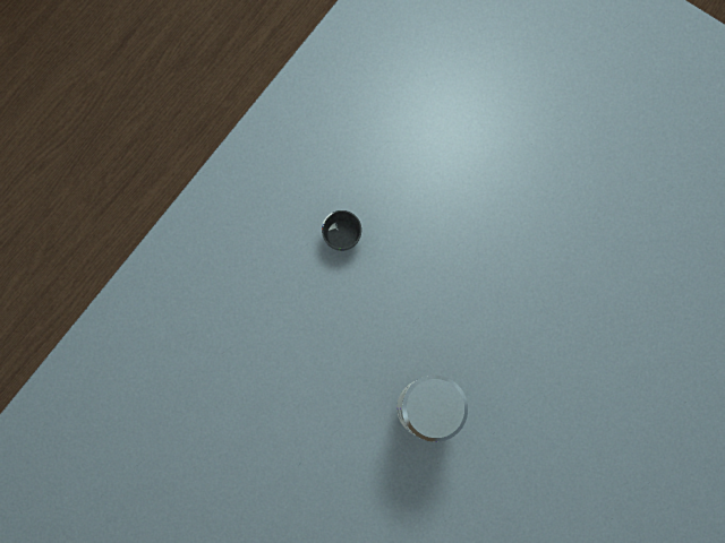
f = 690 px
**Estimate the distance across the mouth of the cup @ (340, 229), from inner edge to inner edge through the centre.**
Roughly 4.4 cm.

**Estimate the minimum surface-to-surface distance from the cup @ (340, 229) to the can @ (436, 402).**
Roughly 17.2 cm.

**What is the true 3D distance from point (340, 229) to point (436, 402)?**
Roughly 25.8 cm.

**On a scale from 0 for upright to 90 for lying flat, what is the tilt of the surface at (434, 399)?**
Roughly 90°.

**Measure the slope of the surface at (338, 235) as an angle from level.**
Roughly 0°.

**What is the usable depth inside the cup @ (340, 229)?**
Roughly 2.6 cm.

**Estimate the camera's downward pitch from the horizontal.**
Roughly 79°.

